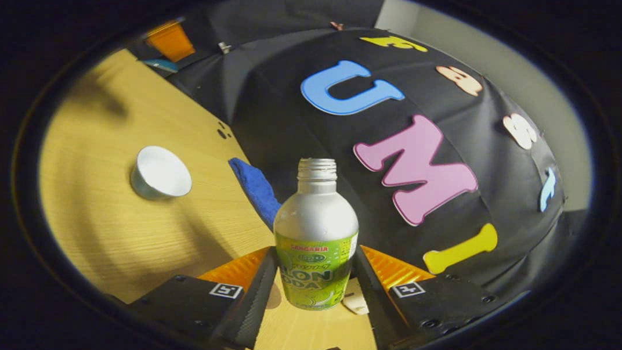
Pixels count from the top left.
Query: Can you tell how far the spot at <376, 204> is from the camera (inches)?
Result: 22.8
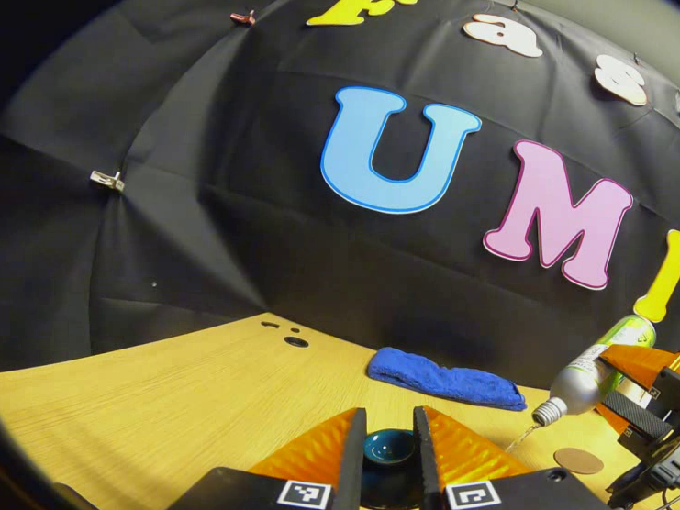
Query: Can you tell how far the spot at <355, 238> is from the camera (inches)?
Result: 24.9
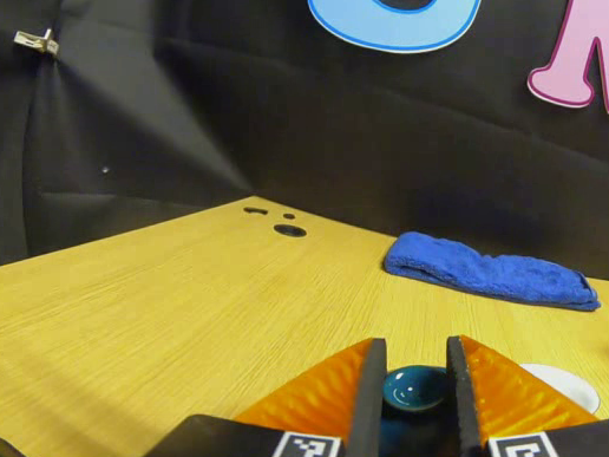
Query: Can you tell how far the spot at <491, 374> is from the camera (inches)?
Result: 4.1
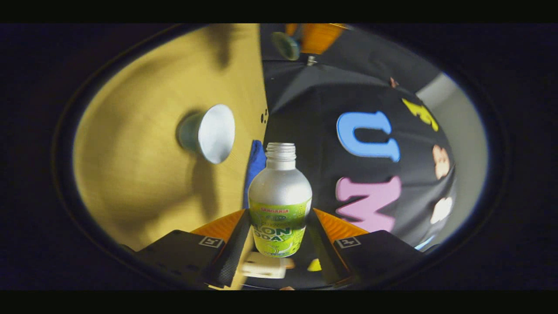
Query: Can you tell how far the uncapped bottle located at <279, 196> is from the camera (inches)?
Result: 4.5
